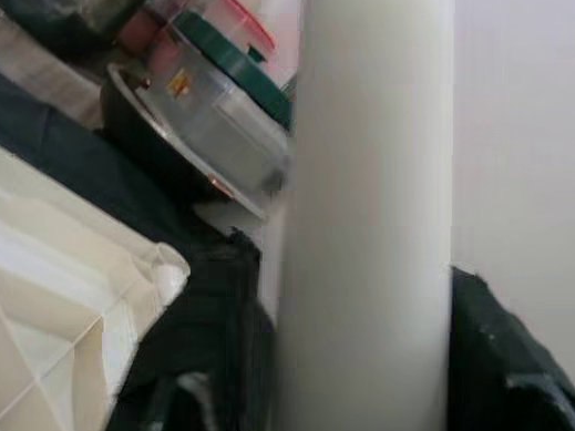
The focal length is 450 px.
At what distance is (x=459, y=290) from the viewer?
7.6 cm

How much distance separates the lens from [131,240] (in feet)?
1.639

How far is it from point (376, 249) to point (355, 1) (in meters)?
0.040

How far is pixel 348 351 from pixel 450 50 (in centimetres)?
5.3

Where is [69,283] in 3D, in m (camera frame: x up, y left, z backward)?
(-0.056, 0.182, -0.382)

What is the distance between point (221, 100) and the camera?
0.794 m

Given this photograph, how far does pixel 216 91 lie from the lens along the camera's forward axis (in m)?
0.809

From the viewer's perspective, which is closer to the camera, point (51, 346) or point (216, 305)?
point (216, 305)

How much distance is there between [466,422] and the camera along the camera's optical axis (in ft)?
0.217

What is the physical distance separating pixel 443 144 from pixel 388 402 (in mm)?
41

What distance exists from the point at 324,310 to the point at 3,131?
558mm

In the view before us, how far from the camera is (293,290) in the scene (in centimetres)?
7.3

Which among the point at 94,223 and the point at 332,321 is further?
the point at 94,223

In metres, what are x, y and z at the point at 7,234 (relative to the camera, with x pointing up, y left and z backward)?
(-0.015, 0.227, -0.371)

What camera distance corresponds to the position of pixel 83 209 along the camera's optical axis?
0.473 meters

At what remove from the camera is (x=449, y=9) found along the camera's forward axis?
77 mm

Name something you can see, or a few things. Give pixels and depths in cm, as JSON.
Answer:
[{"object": "leg", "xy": [368, 221], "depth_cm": 6.9}]
